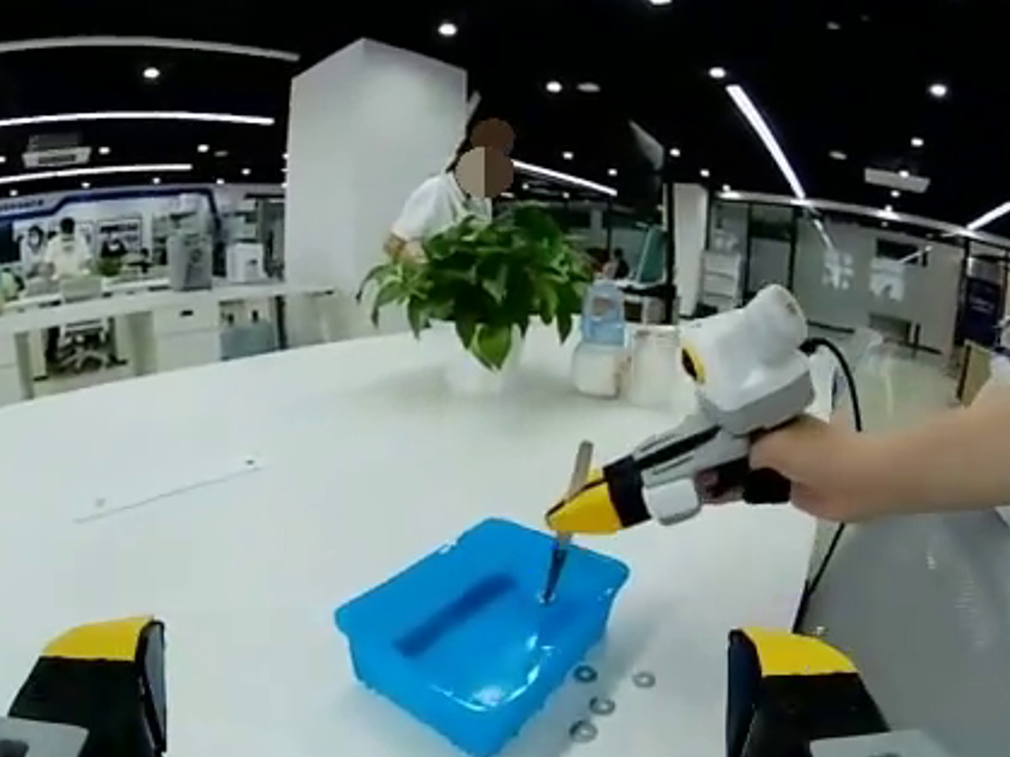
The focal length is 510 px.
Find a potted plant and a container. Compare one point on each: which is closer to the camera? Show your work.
Potted plant: at (502, 276), depth ≈ 74.7 cm
Container: at (459, 640), depth ≈ 32.0 cm
Comparison: 32.0 < 74.7
Closer: container
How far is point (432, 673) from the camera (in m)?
0.29
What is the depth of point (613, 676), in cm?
28.4
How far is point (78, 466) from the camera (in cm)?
53.1
